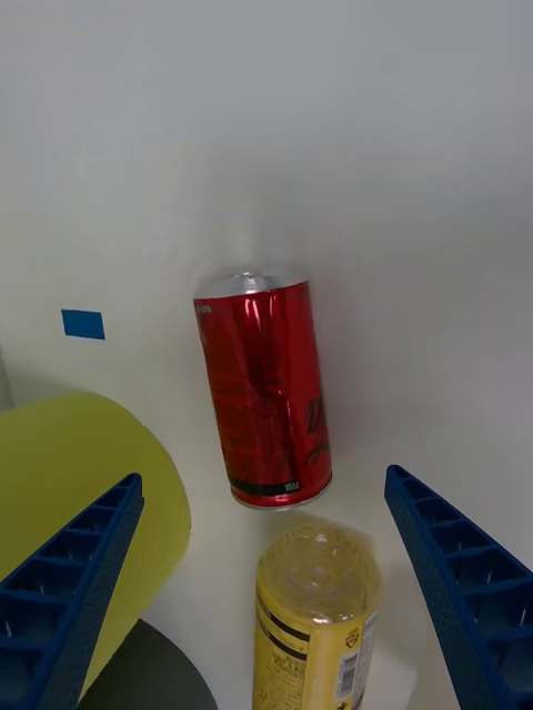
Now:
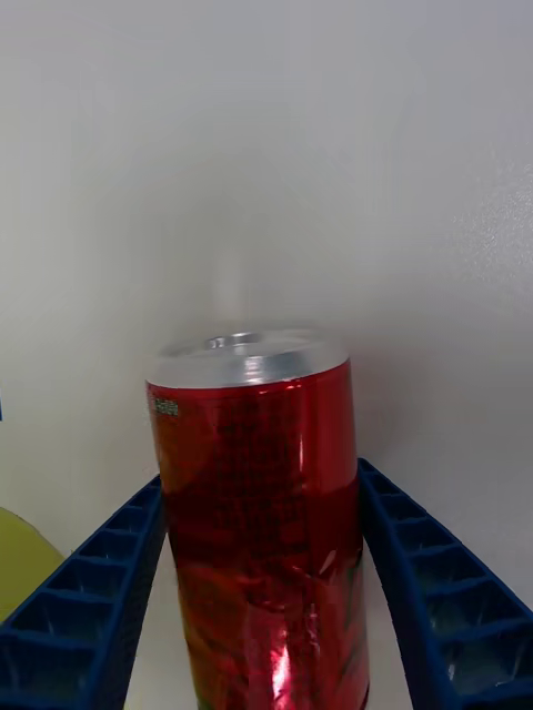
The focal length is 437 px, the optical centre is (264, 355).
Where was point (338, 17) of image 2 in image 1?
[293, 73]
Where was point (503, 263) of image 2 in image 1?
[398, 222]
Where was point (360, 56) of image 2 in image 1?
[307, 96]
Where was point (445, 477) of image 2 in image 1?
[375, 359]
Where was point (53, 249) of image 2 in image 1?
[133, 227]
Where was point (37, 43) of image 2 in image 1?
[116, 96]
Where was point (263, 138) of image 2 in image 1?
[254, 150]
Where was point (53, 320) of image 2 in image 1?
[135, 273]
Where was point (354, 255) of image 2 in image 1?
[312, 221]
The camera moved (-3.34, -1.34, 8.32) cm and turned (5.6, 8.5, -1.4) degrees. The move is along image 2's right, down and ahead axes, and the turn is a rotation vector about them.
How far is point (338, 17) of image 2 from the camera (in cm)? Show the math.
Match in image 1: (293, 73)
Lens distortion: too large to triangulate
Depth by eye ≈ 11.6 cm
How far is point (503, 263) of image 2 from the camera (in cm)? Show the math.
Match in image 1: (398, 222)
Lens distortion: small
Without the rotation = (398, 222) rotated by (-5.6, -8.5, 1.4) degrees = (330, 273)
Shift in x = 330 - 503 = -173 px
Pixels from centre = 330 - 264 = 66 px
Depth = (focal length × move right - pixels from centre × move ahead) / shift = (437 × (-3.34) - 66 × 8.32) / (-173) = (-1459.58 - 549.12) / (-173) = -2008.7 / (-173) = 11.6 cm
